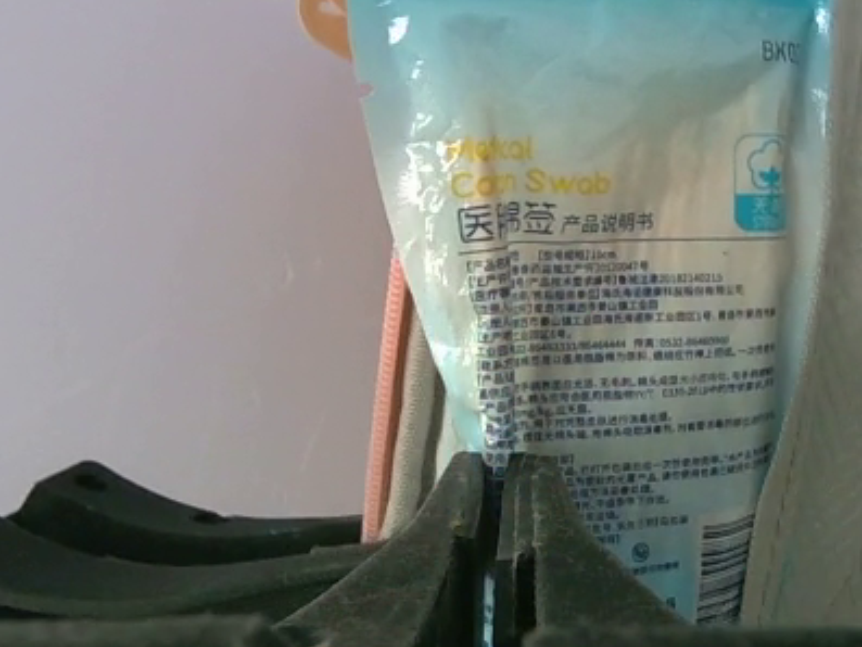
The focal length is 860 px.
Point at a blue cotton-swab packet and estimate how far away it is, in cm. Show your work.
Location: (593, 257)
Edges: (392, 229), (797, 258)
Span in pixels = √((797 − 392)² + (258 − 229)²) = 406 px
Real span ≈ 6.8 cm
Distance from the camera = focal length × real span ÷ span in pixels = 860 × 6.8 ÷ 406 = 14.4 cm
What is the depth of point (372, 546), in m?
0.175
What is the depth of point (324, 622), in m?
0.078
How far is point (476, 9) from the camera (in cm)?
12.7
